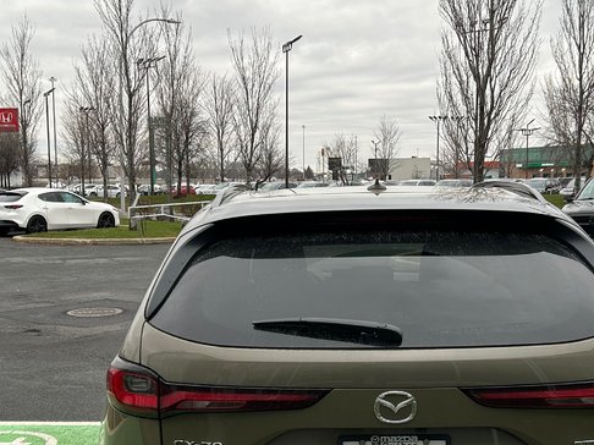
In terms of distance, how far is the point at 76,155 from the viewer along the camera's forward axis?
8092cm

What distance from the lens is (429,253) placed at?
283cm

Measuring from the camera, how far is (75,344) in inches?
396

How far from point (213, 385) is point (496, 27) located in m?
23.0

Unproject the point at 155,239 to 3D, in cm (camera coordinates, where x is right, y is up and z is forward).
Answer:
(-437, -54, 2764)

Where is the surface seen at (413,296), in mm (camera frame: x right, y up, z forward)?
(362, -229, 2705)

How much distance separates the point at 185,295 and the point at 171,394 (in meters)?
0.35

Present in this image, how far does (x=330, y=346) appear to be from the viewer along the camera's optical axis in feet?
8.32

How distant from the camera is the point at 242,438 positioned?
8.22ft

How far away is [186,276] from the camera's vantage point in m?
2.85

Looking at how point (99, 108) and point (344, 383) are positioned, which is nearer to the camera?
point (344, 383)

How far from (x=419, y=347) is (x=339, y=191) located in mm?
1088

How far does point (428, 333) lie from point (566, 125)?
45755 millimetres

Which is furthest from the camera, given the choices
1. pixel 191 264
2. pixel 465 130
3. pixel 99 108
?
pixel 99 108

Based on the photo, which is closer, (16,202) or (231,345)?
(231,345)

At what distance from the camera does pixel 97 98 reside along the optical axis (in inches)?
1656

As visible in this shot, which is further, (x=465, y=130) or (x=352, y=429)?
(x=465, y=130)

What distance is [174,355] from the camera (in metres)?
2.59

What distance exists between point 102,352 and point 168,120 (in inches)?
1373

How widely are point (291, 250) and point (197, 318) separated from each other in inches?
15.4

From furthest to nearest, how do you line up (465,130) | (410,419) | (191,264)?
(465,130) → (191,264) → (410,419)

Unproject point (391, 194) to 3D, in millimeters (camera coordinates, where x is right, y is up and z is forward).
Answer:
(351, 99, 3261)

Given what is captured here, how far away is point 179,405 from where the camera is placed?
8.36ft
